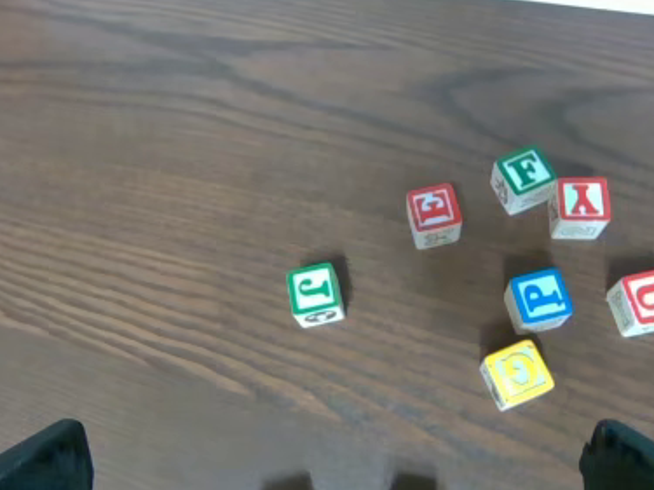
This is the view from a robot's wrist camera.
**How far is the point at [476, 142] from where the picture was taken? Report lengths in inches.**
Around 16.3 in.

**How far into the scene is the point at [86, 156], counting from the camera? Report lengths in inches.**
Around 18.3 in.

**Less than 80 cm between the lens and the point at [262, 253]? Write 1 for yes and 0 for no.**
1

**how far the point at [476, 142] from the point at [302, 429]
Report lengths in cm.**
Around 23.6 cm.

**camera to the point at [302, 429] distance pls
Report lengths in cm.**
Around 35.7 cm.

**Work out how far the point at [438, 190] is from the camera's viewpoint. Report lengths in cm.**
Around 37.1 cm.

